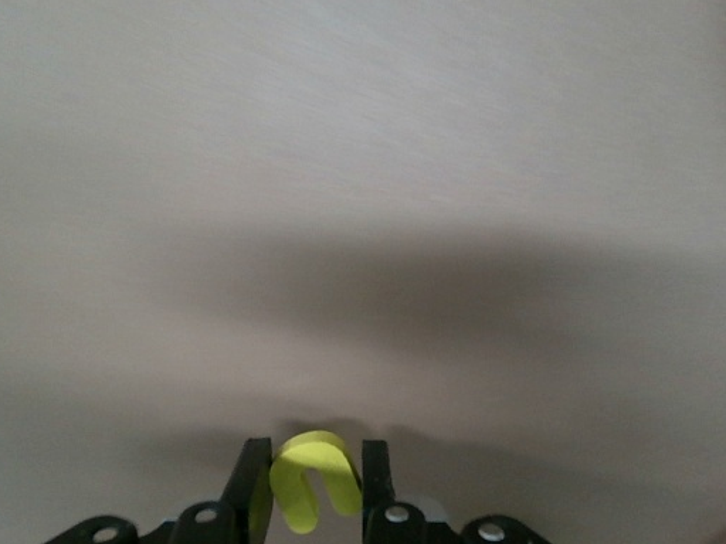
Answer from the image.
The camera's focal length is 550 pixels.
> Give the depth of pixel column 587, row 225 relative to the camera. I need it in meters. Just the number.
0.159
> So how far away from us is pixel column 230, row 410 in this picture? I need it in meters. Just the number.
0.180
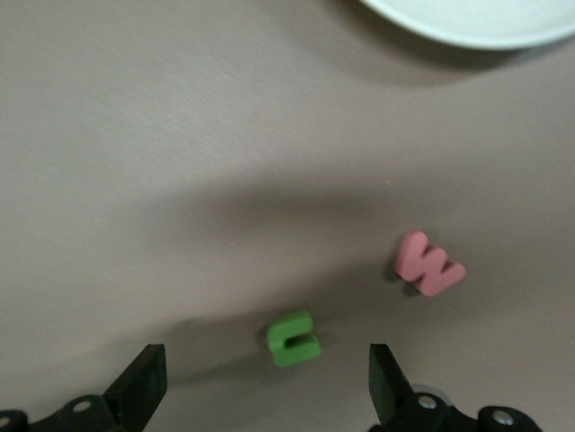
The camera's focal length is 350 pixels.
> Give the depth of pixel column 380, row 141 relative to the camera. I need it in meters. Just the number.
0.169
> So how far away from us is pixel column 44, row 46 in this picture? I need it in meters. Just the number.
0.148
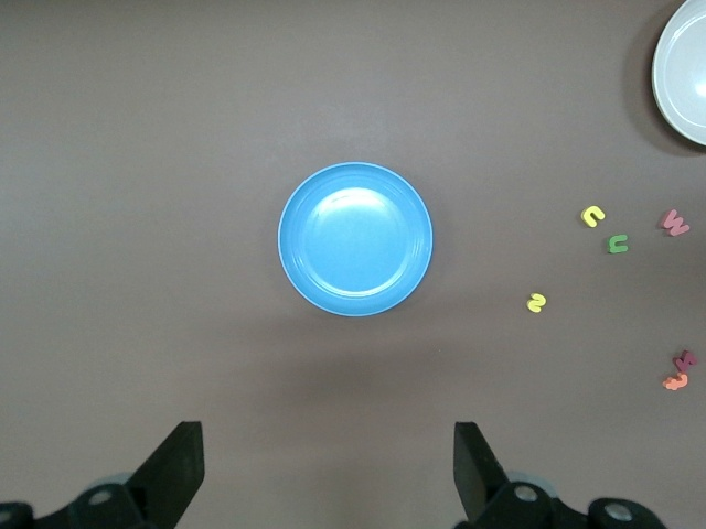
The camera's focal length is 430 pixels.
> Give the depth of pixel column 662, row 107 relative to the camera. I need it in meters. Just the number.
0.523
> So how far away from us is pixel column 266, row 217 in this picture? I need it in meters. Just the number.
0.565
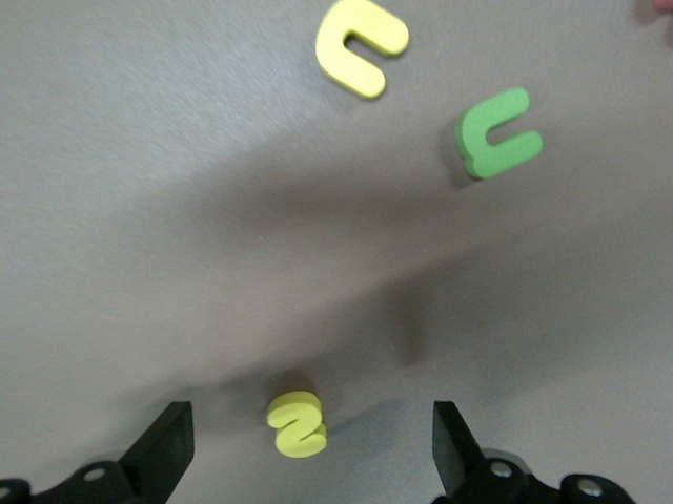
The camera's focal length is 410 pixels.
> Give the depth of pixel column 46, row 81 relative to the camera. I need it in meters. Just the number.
0.122
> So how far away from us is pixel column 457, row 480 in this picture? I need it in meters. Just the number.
0.116
